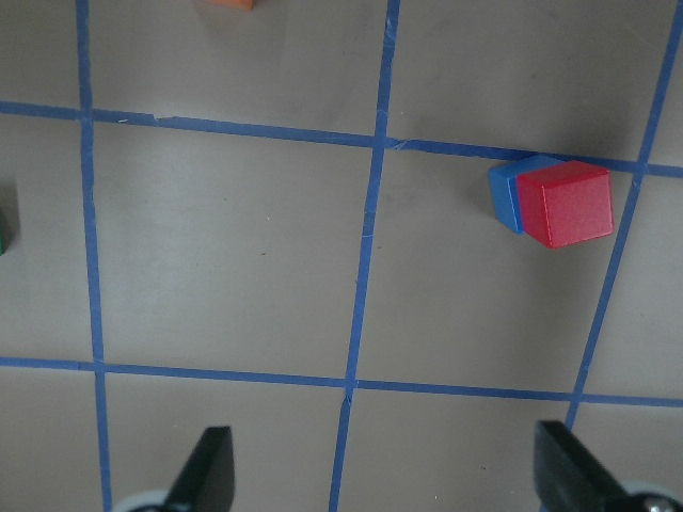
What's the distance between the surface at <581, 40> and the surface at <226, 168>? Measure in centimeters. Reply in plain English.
They're about 31.4 cm apart.
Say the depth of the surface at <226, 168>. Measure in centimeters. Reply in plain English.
The surface at <226, 168> sits about 42.7 cm away.
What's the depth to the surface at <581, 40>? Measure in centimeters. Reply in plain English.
Maybe 40.7 cm.
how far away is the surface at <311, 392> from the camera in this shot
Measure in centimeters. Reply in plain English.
49.9 cm or so.
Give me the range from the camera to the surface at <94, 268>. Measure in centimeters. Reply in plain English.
45.0 cm from the camera.
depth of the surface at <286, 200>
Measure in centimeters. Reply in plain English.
Maybe 43.8 cm.
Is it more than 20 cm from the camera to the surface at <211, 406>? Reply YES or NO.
YES
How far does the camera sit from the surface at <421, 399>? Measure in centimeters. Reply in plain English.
Around 50.6 cm.
